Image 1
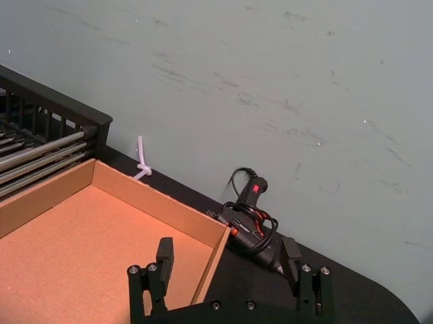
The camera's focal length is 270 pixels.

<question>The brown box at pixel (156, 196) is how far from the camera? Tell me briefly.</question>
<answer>Maybe 33.7 centimeters.</answer>
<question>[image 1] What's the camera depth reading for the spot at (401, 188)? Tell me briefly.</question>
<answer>About 35.2 centimeters.</answer>
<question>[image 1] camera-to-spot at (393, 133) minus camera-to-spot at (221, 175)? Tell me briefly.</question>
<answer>Looks like -9.0 centimeters.</answer>
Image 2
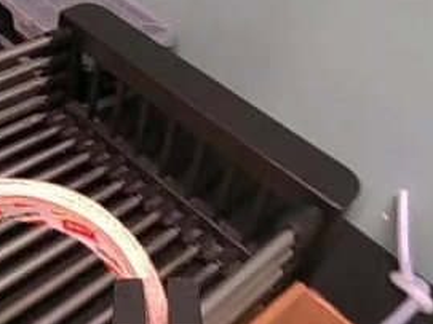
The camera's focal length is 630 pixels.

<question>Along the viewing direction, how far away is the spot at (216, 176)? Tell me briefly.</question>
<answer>The camera is 36.7 centimeters from the spot at (216, 176).</answer>
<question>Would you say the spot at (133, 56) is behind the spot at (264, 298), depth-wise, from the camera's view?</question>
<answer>Yes.</answer>
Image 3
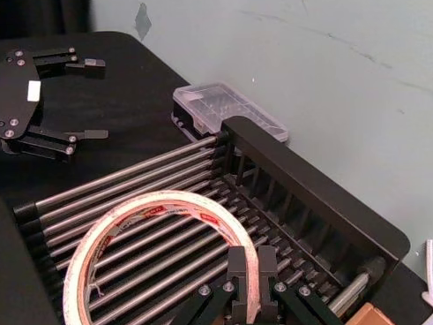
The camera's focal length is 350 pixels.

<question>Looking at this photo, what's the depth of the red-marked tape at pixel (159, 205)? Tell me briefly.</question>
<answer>It's 19.8 centimeters away.</answer>
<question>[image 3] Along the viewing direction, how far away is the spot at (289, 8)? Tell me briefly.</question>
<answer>Depth: 38.9 centimeters.</answer>
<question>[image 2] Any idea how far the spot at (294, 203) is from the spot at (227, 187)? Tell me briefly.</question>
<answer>That's roughly 4.6 centimeters.</answer>
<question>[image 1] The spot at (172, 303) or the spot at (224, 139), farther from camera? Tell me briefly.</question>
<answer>Farther: the spot at (224, 139)</answer>
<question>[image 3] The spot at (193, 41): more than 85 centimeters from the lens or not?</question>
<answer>No.</answer>
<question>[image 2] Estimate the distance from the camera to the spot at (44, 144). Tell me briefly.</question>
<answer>That's 41.1 centimeters.</answer>
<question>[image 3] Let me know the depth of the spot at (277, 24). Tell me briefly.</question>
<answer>41.2 centimeters or so.</answer>
